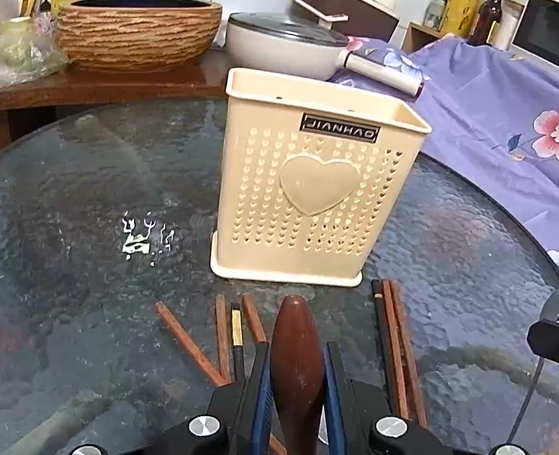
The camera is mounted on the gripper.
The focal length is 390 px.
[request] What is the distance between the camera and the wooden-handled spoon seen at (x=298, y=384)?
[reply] Roughly 9.7 centimetres.
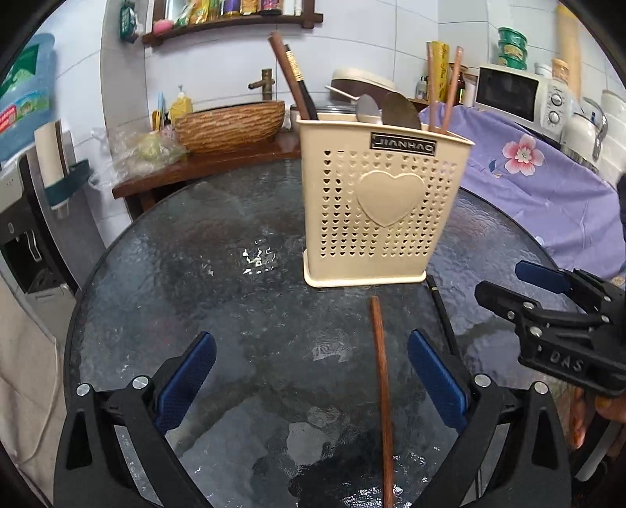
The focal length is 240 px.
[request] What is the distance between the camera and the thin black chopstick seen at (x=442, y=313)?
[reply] Roughly 20.9 centimetres.
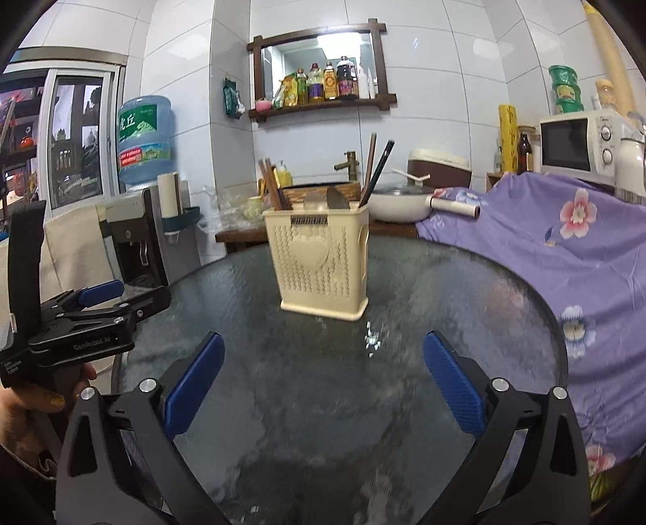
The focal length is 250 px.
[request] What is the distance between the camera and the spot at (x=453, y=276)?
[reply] Roughly 45.2 centimetres.
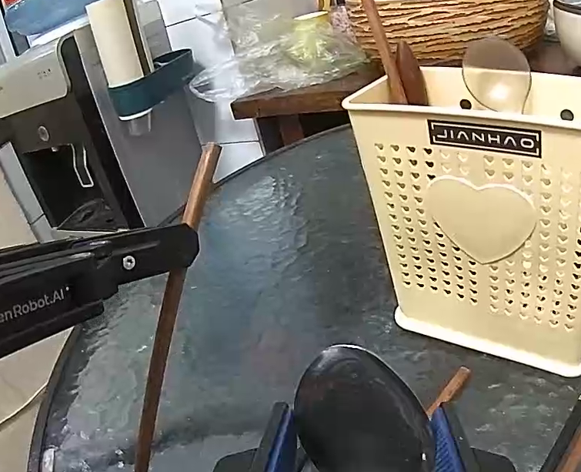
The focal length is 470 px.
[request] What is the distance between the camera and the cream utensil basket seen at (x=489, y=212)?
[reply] Roughly 21.1 centimetres.
